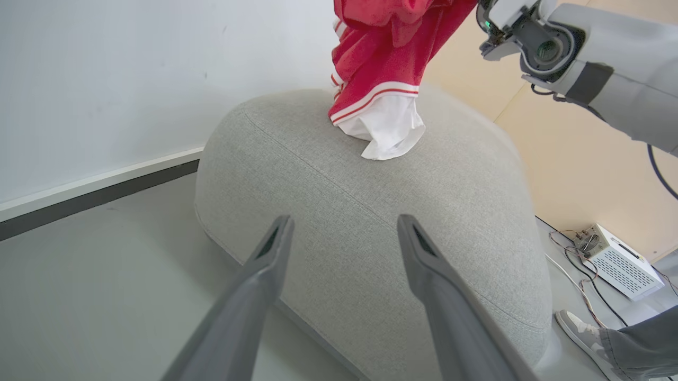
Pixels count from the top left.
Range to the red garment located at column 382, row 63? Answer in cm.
32.3 cm

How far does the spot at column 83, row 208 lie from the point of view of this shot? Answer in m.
0.487 m

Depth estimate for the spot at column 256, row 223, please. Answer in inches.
14.6 in

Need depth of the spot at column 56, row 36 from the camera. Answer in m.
0.316 m

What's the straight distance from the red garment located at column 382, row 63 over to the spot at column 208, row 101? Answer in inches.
17.5 in

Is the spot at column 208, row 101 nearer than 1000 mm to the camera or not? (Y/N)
Y

